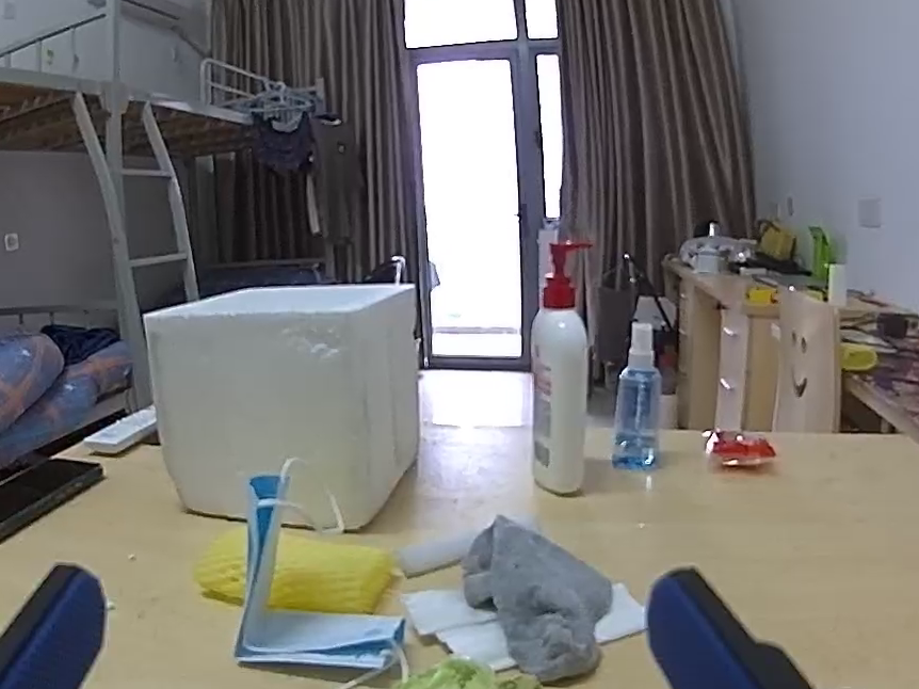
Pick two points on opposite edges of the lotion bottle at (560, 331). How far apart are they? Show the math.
Actual size ≈ 19.5 cm
Edge pixels: (560, 242), (560, 495)
Size in pixels = 495 - 242 = 253 px
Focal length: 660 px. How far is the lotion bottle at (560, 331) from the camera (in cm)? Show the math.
Depth = focal length * actual size / size in pixels = 660 * 19.5 / 253 = 50.9 cm
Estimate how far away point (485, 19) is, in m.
3.48
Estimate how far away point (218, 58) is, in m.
3.85
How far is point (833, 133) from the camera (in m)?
1.82
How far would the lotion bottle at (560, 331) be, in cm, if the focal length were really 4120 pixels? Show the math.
Depth = focal length * actual size / size in pixels = 4120 * 19.5 / 253 = 317.5 cm
